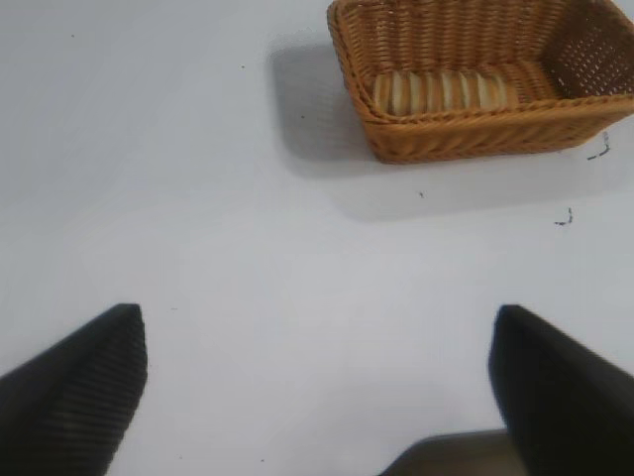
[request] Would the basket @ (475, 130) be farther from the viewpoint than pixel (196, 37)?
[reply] Nope
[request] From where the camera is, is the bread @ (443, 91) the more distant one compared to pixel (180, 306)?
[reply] Yep
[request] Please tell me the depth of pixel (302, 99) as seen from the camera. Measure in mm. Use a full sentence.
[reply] Measured from the camera, pixel (302, 99) is 489 millimeters away.
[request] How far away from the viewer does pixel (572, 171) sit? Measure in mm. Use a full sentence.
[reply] The estimated depth of pixel (572, 171) from the camera is 440 millimeters.
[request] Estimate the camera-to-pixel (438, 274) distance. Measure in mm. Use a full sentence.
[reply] From where the picture was taken, pixel (438, 274) is about 376 millimeters away.
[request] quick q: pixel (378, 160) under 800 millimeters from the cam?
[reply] Yep
